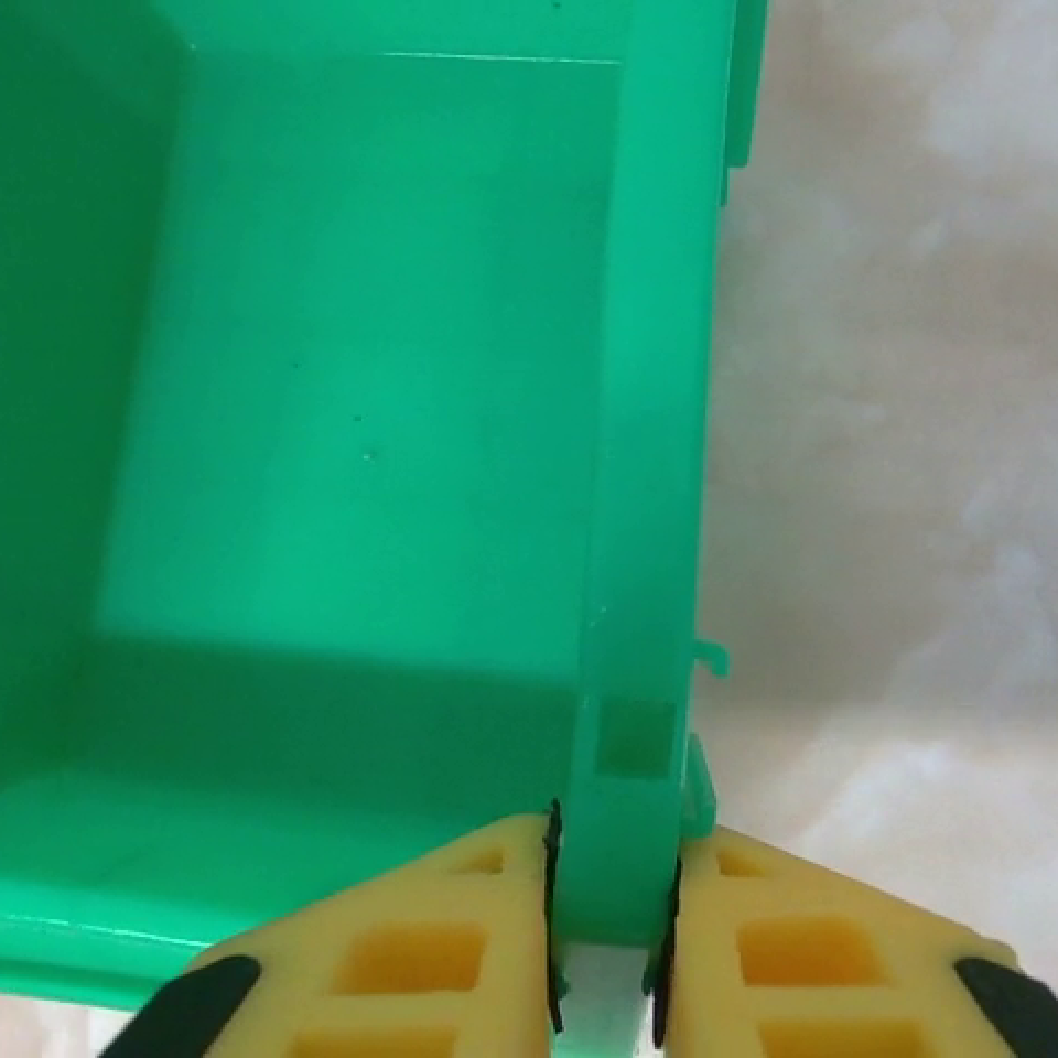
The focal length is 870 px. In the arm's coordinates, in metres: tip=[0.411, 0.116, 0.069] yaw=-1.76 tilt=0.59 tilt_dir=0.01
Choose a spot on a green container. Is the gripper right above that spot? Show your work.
Green container: pixel (305, 303)
Going straight down, the gripper lands at: (612, 866)
Gap right in the image ≈ -0.060 m
Gap up in the image ≈ 0.085 m
Image right, in the arm's axes = (cos(yaw), sin(yaw)) = (cos(-1.76), sin(-1.76)) = (-0.188, -0.982)
Image up, in the arm's axes = (-sin(yaw), cos(yaw)) = (0.982, -0.188)
Move = gap right × image right + gap up × image up = -0.060 × (-0.188, -0.982) + 0.085 × (0.982, -0.188) = (0.095, 0.043) m
Goal = tip + move = (0.411, 0.116) + (0.095, 0.043) = (0.506, 0.159) m
Length of the move = √(0.095² + 0.043²) = 0.104 m
Lined up (within 0.02 m)? 0.104 ≥ 0.02, so no
